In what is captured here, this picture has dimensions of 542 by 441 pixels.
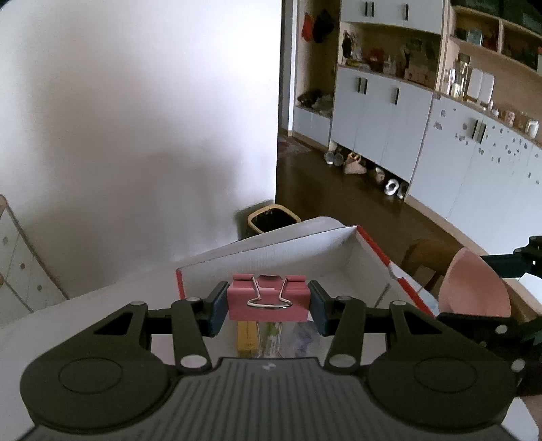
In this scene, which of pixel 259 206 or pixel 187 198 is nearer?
pixel 187 198

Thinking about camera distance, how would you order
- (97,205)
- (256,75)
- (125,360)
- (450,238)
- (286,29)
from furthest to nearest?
1. (286,29)
2. (450,238)
3. (256,75)
4. (97,205)
5. (125,360)

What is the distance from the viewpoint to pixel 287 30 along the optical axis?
81.33 inches

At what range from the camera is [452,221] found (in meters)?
1.529

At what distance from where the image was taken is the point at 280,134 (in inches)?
113.11

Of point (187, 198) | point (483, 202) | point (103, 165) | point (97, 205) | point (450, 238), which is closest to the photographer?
point (103, 165)

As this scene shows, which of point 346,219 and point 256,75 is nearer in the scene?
point 256,75

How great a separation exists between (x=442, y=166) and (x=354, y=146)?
87.3 cm

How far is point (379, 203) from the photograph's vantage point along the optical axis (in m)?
1.869

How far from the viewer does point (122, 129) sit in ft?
2.480

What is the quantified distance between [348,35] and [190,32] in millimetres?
1743

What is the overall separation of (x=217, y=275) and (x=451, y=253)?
464mm

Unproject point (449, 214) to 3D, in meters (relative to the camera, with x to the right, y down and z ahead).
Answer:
(1.359, -0.071, 1.538)

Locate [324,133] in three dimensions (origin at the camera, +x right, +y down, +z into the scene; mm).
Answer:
(570, -925, 2422)

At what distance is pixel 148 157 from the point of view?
878 mm

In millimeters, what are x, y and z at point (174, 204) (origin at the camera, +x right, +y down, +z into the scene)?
(-412, -87, 1067)

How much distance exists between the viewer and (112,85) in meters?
0.644

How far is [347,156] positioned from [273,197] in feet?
4.325

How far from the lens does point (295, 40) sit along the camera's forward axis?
211.5 centimetres

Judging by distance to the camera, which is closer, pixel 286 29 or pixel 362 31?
pixel 362 31

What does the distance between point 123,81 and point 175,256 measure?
0.870 metres

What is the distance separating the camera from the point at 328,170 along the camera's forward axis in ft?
7.431

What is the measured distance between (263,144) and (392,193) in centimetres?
131.5
